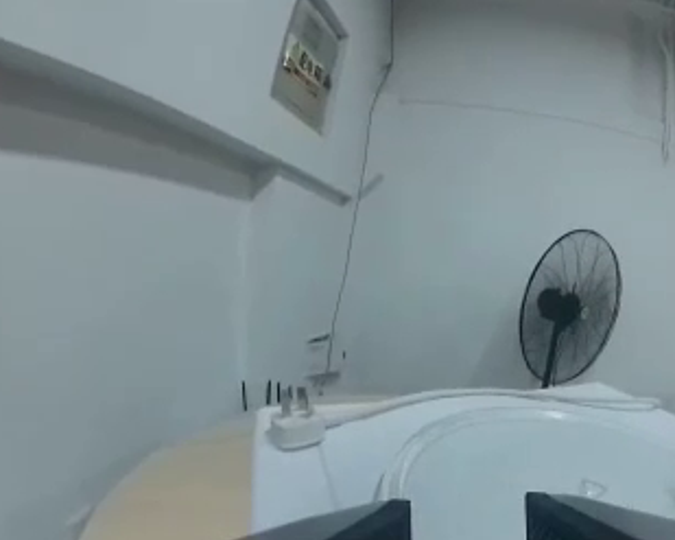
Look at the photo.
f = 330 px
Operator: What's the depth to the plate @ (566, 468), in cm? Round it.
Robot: 16cm
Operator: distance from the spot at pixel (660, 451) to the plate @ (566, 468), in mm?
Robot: 110mm
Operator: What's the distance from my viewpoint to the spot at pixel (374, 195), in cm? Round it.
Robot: 197cm
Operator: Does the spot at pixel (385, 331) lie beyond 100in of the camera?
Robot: nope
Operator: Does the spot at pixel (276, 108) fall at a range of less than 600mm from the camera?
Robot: nope
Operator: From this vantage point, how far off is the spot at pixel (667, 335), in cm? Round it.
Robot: 123cm
